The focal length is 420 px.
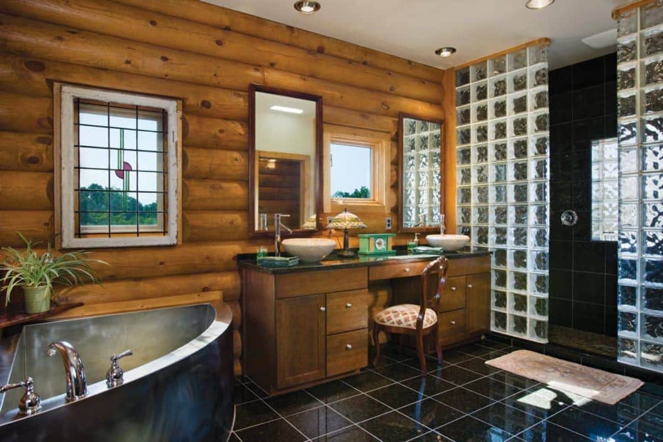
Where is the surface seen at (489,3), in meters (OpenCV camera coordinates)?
(1.12, -1.54, 3.00)

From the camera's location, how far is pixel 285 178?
130 inches

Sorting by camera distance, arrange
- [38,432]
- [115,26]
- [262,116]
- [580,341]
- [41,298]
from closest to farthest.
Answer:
[38,432]
[41,298]
[115,26]
[262,116]
[580,341]

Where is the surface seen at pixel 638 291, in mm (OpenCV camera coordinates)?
(2121, 491, 2930)

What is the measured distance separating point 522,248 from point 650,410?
4.89 feet

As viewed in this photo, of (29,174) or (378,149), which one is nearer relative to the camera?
(29,174)

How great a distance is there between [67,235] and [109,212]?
0.91 ft

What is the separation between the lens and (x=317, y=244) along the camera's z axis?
2984 millimetres

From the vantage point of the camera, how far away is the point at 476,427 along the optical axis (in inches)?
91.4

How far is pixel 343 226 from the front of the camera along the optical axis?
3.33 meters

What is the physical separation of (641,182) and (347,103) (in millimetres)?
2253

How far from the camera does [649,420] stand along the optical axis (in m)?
2.42

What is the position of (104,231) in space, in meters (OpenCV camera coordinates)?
(-1.43, 0.06, 2.67)

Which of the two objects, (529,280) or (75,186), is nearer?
(75,186)

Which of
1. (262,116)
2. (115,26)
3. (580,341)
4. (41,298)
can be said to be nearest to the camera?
(41,298)

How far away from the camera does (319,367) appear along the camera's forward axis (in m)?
2.83

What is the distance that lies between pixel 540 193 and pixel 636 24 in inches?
53.5

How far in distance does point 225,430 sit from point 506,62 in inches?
145

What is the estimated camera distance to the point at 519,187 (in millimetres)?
3736

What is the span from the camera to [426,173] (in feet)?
13.8

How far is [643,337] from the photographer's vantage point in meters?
2.91

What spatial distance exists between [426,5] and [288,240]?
198 cm
